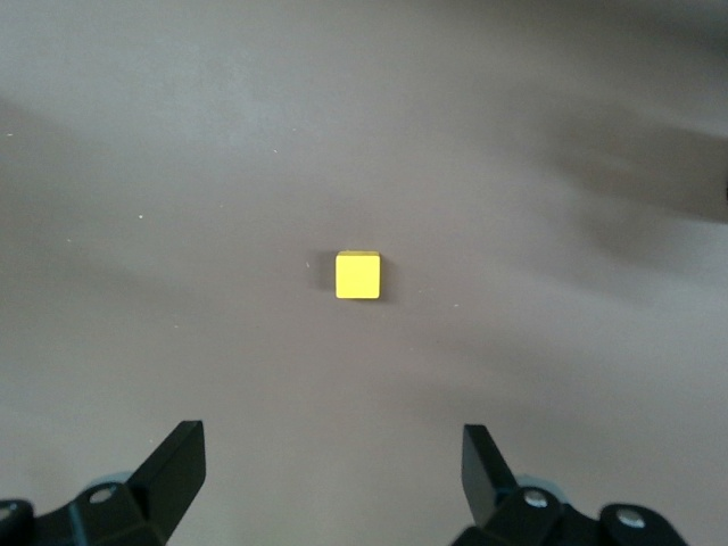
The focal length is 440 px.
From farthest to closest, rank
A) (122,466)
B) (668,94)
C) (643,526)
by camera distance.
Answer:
(122,466) > (668,94) > (643,526)

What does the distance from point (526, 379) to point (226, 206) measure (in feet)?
1.444

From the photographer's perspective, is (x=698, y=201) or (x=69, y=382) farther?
(x=69, y=382)

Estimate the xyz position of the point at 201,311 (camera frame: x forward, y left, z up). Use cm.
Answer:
(57.0, 21.4, -4.7)

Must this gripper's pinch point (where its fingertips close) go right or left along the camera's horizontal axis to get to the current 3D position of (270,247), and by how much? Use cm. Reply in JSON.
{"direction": "left", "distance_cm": 11.1}

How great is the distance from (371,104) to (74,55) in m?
0.362

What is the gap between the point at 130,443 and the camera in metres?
0.605

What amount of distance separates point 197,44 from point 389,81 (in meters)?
0.232

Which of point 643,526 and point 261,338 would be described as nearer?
point 643,526

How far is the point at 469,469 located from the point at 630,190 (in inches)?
19.74

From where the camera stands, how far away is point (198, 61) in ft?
1.707

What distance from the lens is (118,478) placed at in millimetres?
614

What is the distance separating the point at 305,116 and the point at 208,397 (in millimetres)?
386

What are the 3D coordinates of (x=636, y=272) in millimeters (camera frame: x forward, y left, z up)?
(541, -334, 3)

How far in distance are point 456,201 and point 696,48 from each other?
0.318 metres

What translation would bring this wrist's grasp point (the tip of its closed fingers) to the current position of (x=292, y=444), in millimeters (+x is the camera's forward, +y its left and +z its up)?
(432, 90, -170)

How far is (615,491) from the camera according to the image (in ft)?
1.933

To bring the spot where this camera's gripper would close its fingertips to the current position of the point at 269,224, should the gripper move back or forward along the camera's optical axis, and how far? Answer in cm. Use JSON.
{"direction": "forward", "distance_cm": 38.5}

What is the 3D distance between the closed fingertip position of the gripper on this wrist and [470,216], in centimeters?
41.9

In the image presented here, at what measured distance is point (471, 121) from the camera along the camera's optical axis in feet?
1.705

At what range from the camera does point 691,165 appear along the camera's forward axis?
51.8 cm

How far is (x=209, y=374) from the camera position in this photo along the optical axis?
58.4 centimetres

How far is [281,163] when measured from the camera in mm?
536

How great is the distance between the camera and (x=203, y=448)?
6.86 inches

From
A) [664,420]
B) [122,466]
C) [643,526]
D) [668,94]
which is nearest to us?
[643,526]

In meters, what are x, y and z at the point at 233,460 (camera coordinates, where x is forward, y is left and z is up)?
(0.604, 0.184, -0.256)

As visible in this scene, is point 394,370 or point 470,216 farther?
point 394,370
